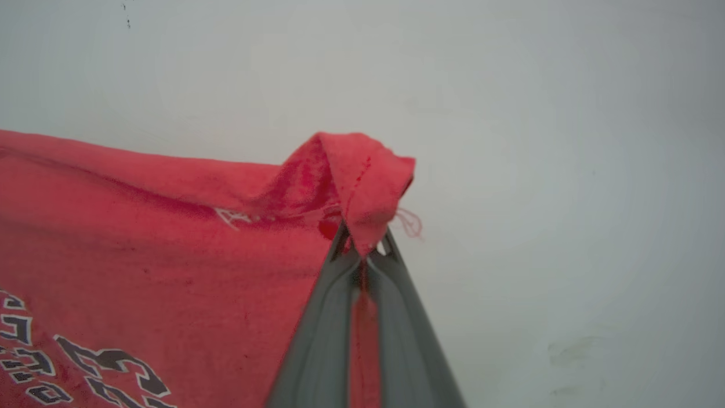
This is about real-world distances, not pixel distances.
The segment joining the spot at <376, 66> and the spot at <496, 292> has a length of 35 centimeters.
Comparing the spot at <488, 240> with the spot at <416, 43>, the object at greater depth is the spot at <488, 240>.
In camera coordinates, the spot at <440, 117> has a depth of 33 centimeters.
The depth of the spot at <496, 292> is 41 centimeters.
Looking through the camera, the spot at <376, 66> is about 32 centimeters away.
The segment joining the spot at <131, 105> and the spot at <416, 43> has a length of 37 centimeters.
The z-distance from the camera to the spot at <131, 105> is 35 centimeters.
